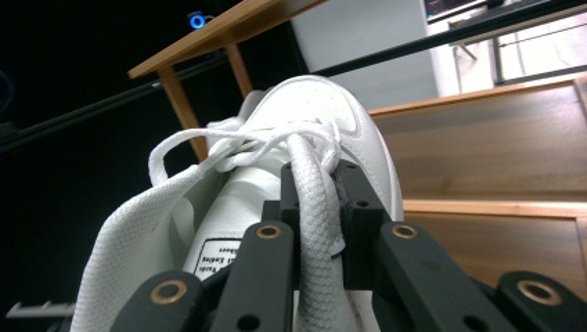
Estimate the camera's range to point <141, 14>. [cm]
About 129.7 centimeters.

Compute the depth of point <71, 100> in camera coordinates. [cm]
It's roughly 112.0 centimeters from the lens.

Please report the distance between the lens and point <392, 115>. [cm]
43.4 centimeters, roughly.

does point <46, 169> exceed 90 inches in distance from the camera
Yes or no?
No.

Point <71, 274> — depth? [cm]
Its depth is about 111.0 centimeters.

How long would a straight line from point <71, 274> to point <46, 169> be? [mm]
They're about 399 millimeters apart.

